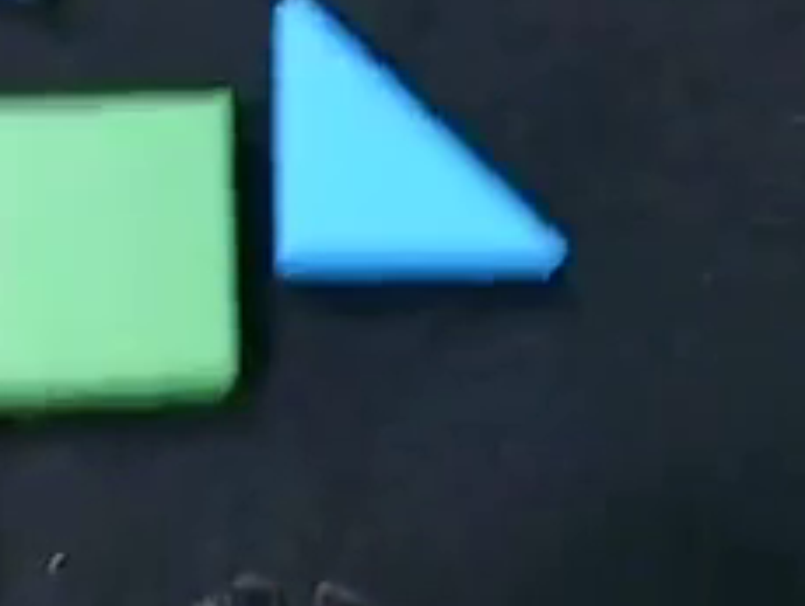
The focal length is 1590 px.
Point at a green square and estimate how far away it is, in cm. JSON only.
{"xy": [82, 211], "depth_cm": 19.0}
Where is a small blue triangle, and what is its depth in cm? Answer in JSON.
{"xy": [386, 197], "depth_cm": 19.4}
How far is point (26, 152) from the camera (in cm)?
19.2
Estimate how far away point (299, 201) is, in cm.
19.3
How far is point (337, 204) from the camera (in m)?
0.193
